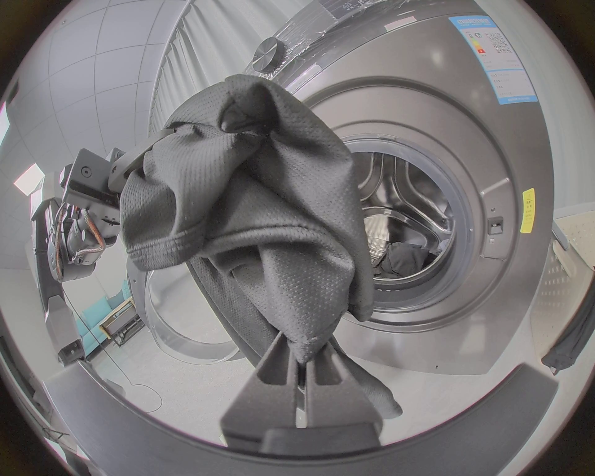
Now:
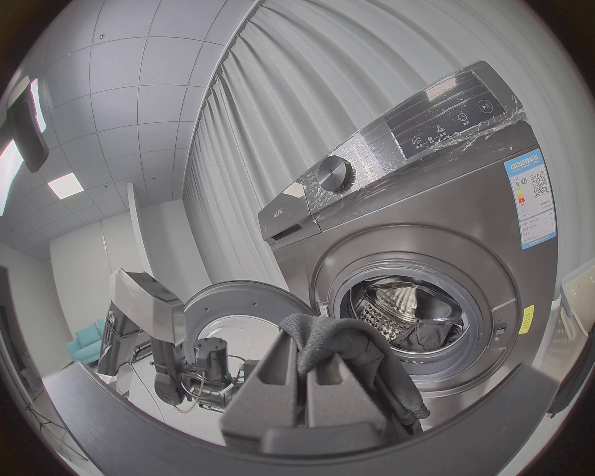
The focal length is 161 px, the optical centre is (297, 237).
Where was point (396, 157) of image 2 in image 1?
[328, 22]
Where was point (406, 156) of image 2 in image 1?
[337, 17]
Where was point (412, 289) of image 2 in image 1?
[383, 218]
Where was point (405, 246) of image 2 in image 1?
[354, 115]
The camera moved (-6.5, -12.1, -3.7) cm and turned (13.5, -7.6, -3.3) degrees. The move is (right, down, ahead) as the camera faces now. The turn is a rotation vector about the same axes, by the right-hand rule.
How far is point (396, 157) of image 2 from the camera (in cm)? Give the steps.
Same point in image 1: (328, 22)
Lens distortion: too large to triangulate
Estimated depth ~ 17.9 cm
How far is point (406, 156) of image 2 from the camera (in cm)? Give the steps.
Same point in image 1: (337, 17)
Lens distortion: too large to triangulate
Estimated depth ~ 16.9 cm
